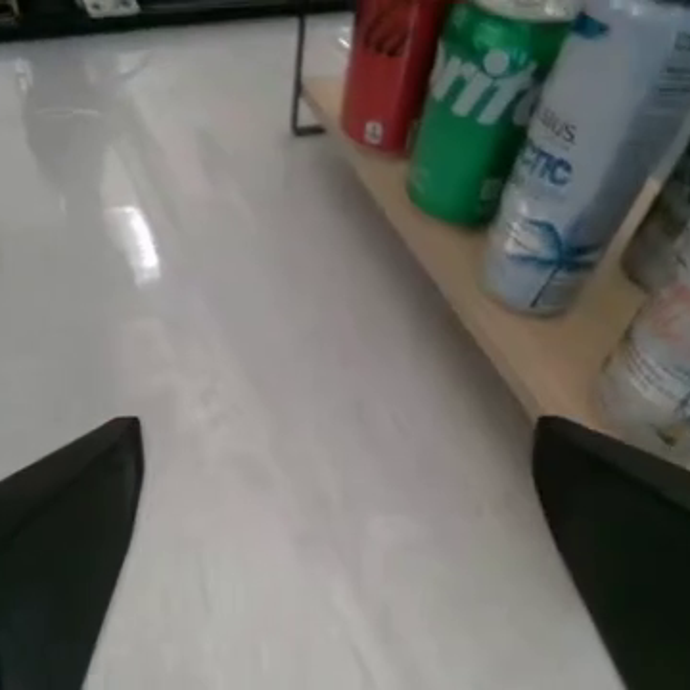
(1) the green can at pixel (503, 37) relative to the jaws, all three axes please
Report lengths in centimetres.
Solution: Right by 9.3 centimeters, up by 8.8 centimeters and forward by 22.8 centimeters
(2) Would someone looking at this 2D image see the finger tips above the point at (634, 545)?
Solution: Yes
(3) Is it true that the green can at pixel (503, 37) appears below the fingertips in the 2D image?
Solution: No
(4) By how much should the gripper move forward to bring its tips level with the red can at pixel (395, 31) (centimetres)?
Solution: 31.0 centimeters
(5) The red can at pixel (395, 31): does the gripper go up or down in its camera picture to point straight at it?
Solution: Up
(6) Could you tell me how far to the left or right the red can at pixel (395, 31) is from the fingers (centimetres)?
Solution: Right by 5.5 centimeters
